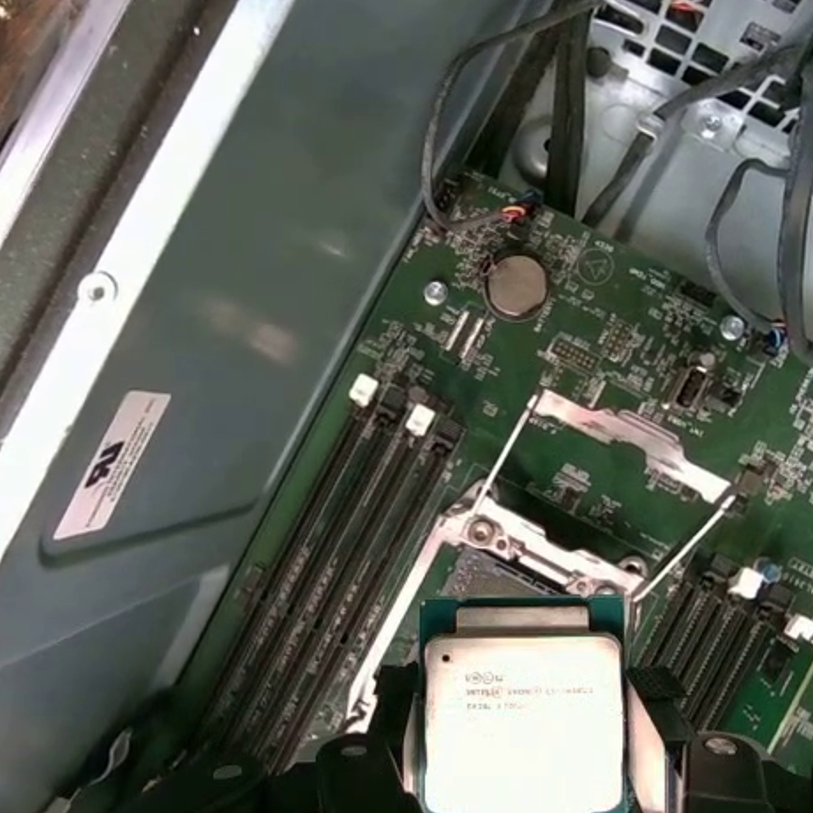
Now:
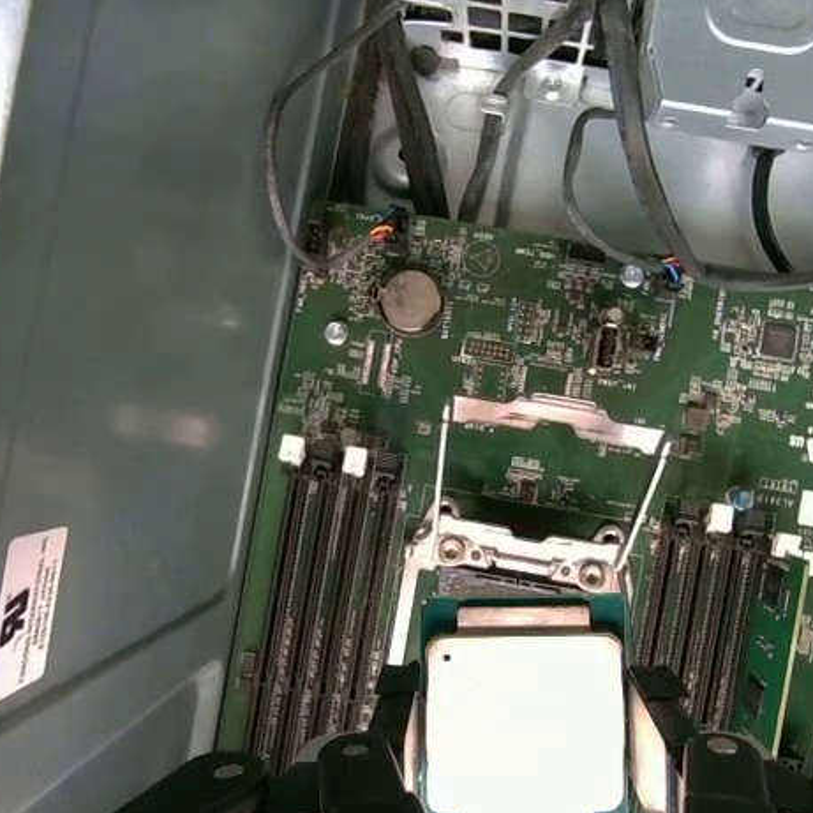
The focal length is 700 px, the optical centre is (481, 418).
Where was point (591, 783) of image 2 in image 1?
[579, 792]
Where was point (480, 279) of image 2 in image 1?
[588, 286]
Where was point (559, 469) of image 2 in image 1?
[606, 489]
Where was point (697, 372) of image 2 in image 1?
[764, 439]
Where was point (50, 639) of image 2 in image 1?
[121, 495]
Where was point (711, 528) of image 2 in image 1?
[735, 589]
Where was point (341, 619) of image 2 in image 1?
[354, 565]
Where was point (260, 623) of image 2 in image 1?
[276, 543]
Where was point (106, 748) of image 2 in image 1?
[120, 615]
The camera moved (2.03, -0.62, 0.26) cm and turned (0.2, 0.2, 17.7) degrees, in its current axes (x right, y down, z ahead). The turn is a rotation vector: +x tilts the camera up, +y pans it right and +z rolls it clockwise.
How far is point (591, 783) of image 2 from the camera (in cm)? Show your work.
In image 1: (579, 792)
Lens distortion: small
Without the rotation = (579, 792) rotated by (-0.2, -0.2, -17.7) degrees = (686, 748)
Shift in x = 686 - 591 = 95 px
Pixels from centre = 686 - 481 = 205 px
Depth = (focal length * move right - pixels from centre * move ahead) / shift = (700 * 2.03 - 205 * 0.26) / 95 = (1421 - 53.3) / 95 = 1367.7 / 95 = 14.4 cm
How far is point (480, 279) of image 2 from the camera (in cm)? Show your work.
In image 1: (588, 286)
Lens distortion: small
Without the rotation = (588, 286) rotated by (-0.2, -0.2, -17.7) degrees = (541, 263)
Shift in x = 541 - 480 = 61 px
Pixels from centre = 541 - 481 = 60 px
Depth = (focal length * move right - pixels from centre * move ahead) / shift = (700 * 2.03 - 60 * 0.26) / 61 = (1421 - 15.6) / 61 = 1405.4 / 61 = 23.0 cm
